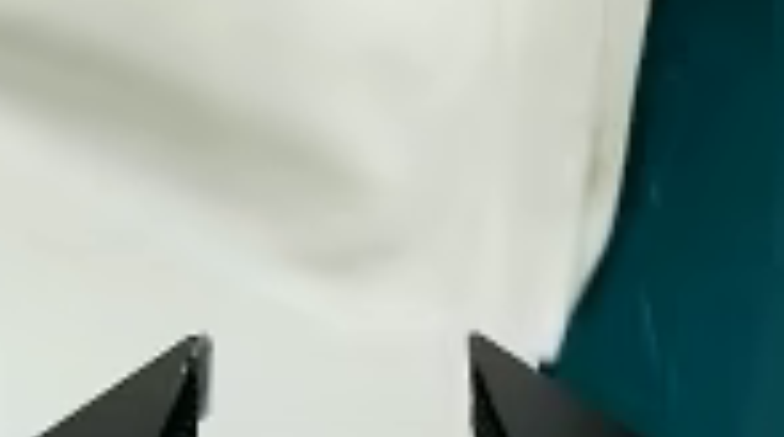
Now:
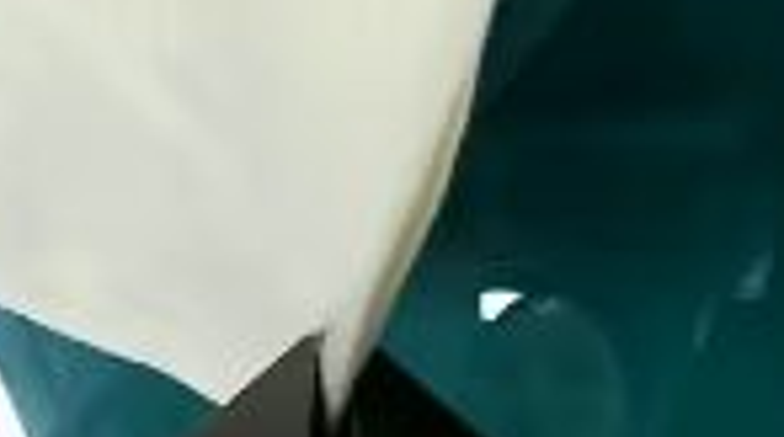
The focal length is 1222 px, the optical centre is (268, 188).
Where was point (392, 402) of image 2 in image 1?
on the gripper
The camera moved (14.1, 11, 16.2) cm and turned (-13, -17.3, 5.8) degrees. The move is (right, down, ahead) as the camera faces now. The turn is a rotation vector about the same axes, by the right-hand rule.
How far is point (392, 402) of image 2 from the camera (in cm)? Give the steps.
Match in image 1: it moves with the camera, so can't triangulate
Depth by eye ~ 14.0 cm
